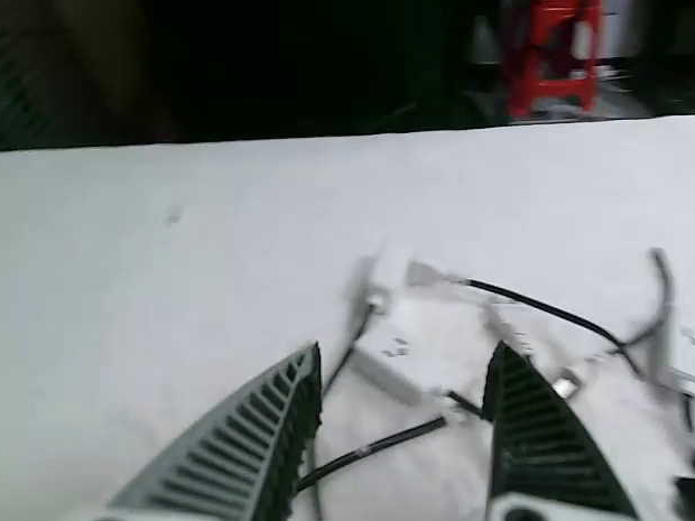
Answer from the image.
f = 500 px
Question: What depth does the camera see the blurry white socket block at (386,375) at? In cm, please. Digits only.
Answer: 28.3

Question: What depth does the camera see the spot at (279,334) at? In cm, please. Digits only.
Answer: 32.4

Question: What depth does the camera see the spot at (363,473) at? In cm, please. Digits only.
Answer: 25.8

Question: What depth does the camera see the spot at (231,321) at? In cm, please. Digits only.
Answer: 33.4

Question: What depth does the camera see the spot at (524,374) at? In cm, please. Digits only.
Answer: 10.7

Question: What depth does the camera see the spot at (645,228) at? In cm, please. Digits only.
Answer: 38.8

